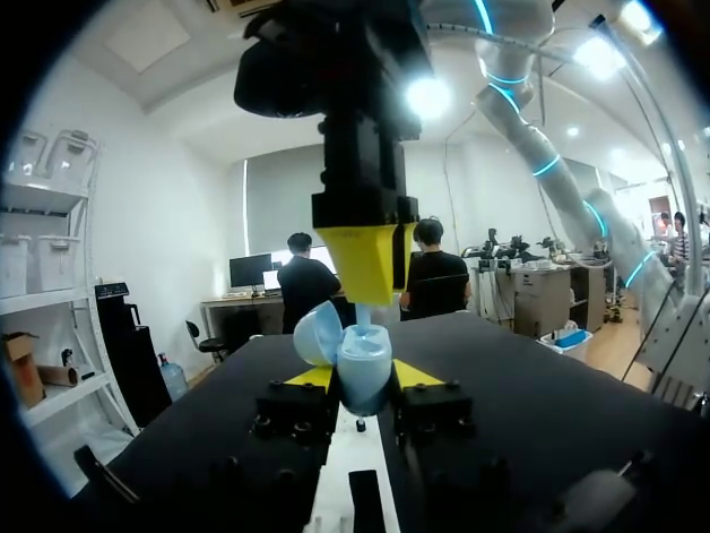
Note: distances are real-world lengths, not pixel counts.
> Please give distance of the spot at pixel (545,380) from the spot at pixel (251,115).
8.7ft
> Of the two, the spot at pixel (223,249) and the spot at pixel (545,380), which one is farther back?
the spot at pixel (223,249)
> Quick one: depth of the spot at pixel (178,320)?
5.6ft
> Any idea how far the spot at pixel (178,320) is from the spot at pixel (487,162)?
13.1ft
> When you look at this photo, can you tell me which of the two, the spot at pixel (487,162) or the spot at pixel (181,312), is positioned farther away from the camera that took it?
the spot at pixel (487,162)
